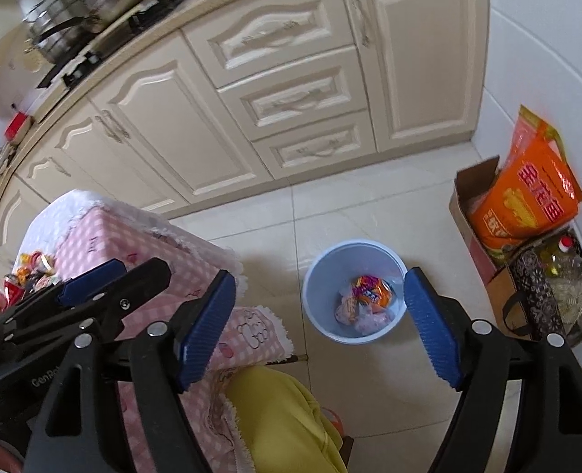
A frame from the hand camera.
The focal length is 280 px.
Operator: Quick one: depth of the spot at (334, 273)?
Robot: 29.9 inches.
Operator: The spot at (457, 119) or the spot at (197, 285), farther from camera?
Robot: The spot at (457, 119).
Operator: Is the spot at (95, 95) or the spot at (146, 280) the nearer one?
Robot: The spot at (146, 280).
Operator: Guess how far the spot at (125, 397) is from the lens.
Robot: 8.2 inches.
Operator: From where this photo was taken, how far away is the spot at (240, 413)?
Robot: 13.6 inches.
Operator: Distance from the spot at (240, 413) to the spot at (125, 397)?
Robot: 7.5 inches.
